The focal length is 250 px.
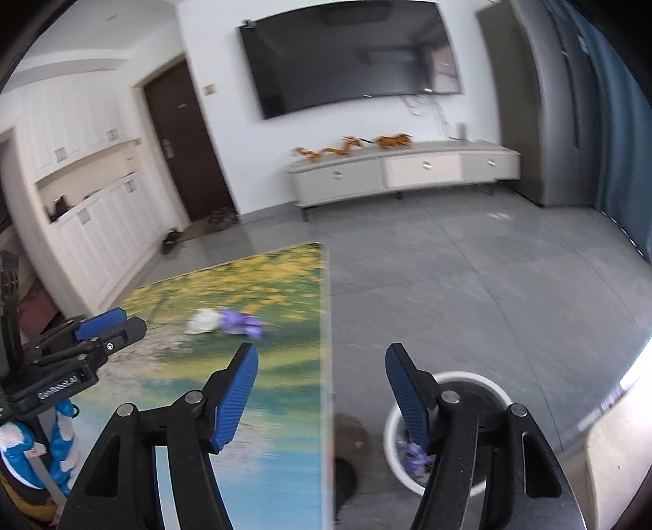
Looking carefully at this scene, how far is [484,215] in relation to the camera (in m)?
1.36

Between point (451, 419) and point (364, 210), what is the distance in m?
1.79

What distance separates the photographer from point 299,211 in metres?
2.00

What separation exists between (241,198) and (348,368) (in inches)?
69.65

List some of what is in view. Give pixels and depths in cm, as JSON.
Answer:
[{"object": "TV cabinet", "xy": [408, 171], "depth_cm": 153.0}, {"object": "dark door", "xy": [188, 147], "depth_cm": 219.2}, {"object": "white-rimmed trash bin", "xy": [481, 387], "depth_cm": 38.3}, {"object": "grey tiled floor", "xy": [469, 285], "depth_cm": 93.3}]

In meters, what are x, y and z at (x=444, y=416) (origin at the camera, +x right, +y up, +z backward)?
(0.040, -0.043, -0.066)

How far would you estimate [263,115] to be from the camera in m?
1.50

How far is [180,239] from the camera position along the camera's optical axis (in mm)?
2355

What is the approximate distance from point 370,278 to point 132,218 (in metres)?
2.37

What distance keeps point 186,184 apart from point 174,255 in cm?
101.0

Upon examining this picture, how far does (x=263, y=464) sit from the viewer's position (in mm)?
195

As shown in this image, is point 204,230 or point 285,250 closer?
point 285,250

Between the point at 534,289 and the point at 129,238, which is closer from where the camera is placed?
the point at 534,289

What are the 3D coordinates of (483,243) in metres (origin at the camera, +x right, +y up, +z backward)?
(0.866, 0.220, -1.133)

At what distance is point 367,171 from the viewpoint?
155.0 cm

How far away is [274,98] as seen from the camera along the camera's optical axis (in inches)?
56.05

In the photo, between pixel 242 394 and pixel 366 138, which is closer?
pixel 242 394

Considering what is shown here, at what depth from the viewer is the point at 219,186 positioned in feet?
8.14
